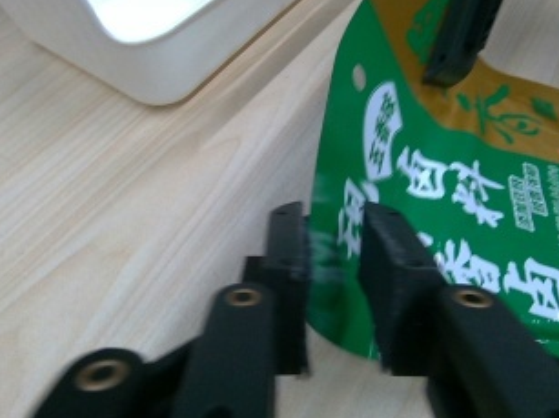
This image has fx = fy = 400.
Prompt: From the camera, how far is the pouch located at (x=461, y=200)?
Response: Roughly 6.5 in.

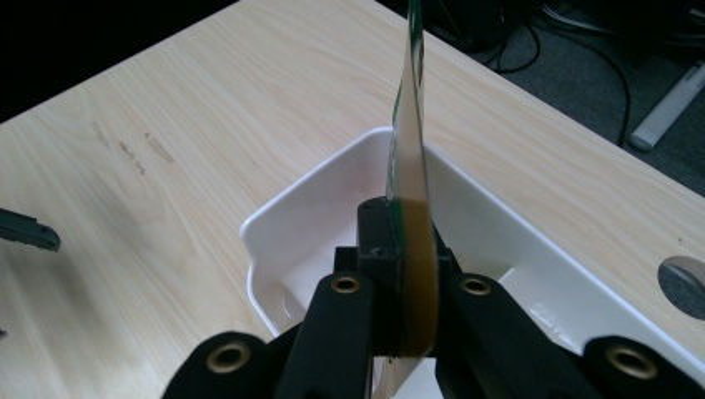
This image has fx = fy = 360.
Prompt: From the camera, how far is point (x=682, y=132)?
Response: Roughly 44.9 in.

